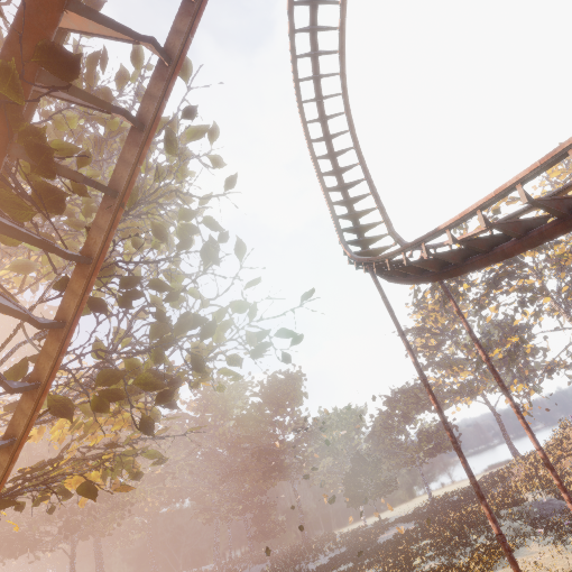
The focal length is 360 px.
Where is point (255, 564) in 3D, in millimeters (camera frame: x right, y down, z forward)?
(-4717, 44121, 54174)

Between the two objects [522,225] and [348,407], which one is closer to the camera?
[522,225]

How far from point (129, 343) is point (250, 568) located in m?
61.7

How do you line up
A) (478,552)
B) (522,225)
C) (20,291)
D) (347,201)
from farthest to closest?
1. (478,552)
2. (347,201)
3. (20,291)
4. (522,225)

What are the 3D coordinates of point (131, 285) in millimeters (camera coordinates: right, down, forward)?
(-2427, 22, 5928)

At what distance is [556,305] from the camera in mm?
37505

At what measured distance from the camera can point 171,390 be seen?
734 cm

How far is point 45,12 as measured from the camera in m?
4.45

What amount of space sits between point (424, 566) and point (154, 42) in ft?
89.1

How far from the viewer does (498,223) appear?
7.05 meters

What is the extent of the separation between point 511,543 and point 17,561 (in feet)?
276

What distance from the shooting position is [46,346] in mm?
5004

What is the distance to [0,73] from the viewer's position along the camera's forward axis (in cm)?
394

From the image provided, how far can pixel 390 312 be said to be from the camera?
1075 centimetres

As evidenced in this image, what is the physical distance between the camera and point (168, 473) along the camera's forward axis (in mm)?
52381

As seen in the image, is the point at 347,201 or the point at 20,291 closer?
the point at 20,291

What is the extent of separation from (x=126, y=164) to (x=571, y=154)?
257 inches

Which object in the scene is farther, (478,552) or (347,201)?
(478,552)

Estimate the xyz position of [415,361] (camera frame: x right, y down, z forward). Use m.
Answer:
(3.72, 2.19, 9.86)

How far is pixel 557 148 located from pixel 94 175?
29.2ft

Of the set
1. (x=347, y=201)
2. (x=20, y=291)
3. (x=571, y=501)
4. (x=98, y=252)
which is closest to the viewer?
(x=98, y=252)

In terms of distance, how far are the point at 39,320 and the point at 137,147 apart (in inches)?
97.8

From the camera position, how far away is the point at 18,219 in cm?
516
